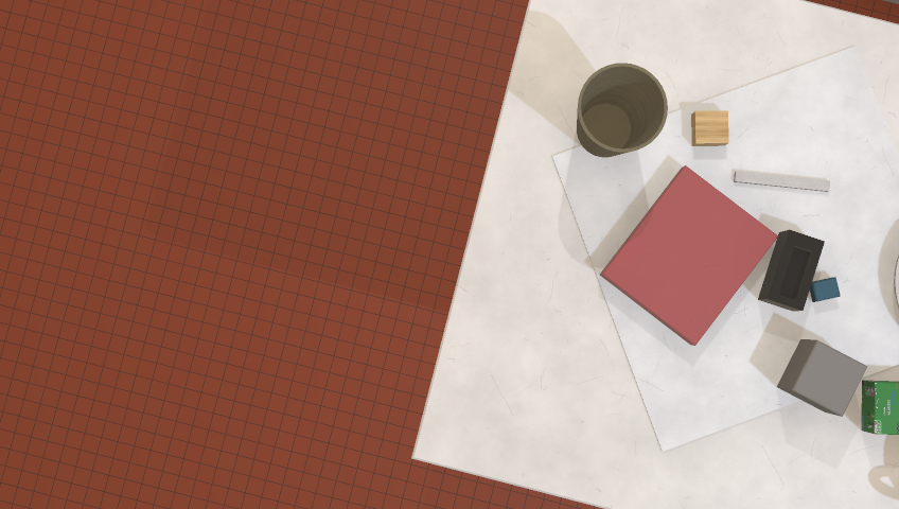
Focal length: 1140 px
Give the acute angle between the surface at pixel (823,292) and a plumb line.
90°
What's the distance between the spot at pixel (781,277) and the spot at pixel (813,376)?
10 centimetres
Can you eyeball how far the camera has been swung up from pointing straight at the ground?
3°
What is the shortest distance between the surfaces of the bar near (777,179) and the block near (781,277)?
4 centimetres
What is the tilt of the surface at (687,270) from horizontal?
0°
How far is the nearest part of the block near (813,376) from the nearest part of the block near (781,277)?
3 centimetres
